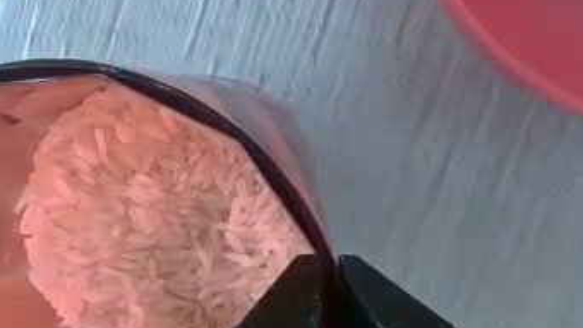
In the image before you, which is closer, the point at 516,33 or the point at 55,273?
the point at 55,273

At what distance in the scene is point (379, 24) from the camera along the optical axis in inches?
8.47

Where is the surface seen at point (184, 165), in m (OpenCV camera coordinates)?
(-0.025, 0.001, 0.130)

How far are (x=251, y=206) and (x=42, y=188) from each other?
5.1 cm

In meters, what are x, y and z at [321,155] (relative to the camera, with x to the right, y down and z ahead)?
(0.011, -0.003, 0.217)

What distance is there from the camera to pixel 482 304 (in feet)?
0.69

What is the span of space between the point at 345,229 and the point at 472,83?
0.07 m

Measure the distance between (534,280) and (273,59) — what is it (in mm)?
130

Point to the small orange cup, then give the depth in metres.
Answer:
[76, 255], 0.134 metres

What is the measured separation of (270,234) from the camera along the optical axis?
12.8 centimetres

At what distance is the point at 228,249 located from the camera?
0.13 m

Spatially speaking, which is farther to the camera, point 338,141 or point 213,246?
point 338,141

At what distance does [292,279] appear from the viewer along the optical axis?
0.301 ft

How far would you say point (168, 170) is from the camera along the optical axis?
13.1 centimetres

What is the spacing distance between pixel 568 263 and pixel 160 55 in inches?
6.95

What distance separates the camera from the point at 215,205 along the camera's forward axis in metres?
0.13

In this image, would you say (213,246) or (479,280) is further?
(479,280)

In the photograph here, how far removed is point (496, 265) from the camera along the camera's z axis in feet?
0.69
